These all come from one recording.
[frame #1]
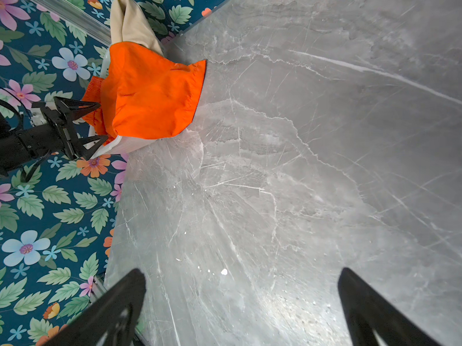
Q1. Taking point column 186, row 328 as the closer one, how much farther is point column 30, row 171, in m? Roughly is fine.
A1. 0.18

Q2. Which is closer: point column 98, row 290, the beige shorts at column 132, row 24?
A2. beige shorts at column 132, row 24

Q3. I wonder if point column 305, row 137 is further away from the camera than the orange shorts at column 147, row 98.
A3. No

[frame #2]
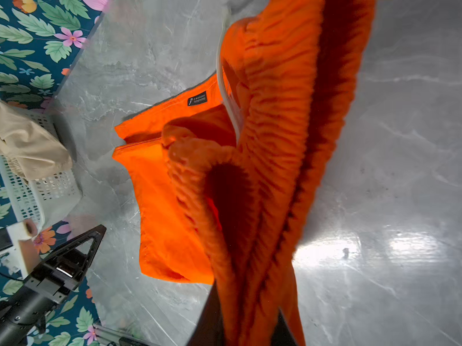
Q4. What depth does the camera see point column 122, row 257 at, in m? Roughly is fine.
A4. 0.54

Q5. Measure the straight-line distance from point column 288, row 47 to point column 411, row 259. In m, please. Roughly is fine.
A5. 0.25

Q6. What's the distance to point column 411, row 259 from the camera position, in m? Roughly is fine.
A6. 0.20

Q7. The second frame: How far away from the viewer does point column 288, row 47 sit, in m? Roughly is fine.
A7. 0.06

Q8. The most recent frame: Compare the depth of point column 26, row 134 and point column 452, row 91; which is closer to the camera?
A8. point column 452, row 91

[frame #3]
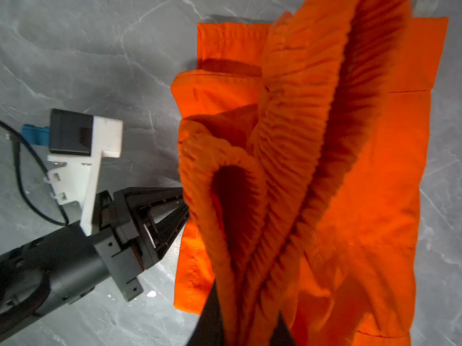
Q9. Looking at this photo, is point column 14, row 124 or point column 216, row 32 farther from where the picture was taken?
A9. point column 14, row 124

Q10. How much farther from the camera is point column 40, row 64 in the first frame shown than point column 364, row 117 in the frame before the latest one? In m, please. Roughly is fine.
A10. 0.36

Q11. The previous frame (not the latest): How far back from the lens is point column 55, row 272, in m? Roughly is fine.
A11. 0.33

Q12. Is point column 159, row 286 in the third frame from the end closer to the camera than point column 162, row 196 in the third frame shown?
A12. No

